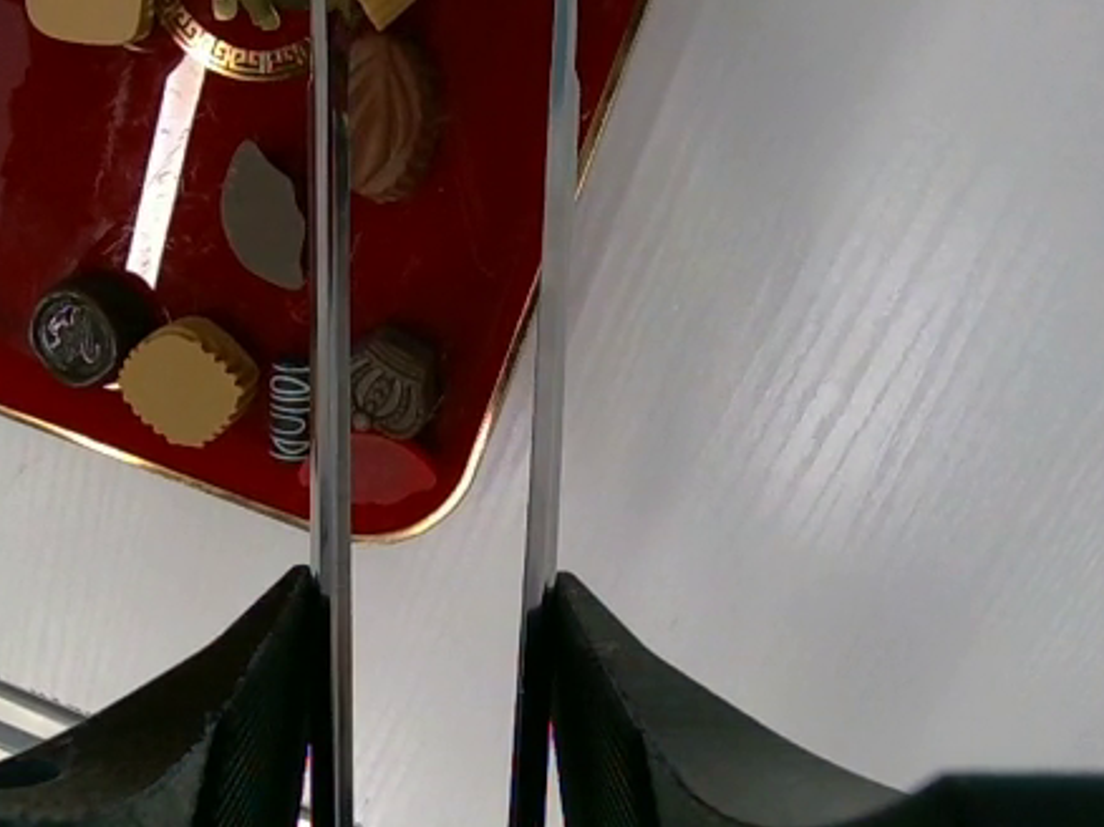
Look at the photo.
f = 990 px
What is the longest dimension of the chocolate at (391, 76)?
approx. 3.3 cm
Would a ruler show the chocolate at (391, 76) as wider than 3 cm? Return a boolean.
false
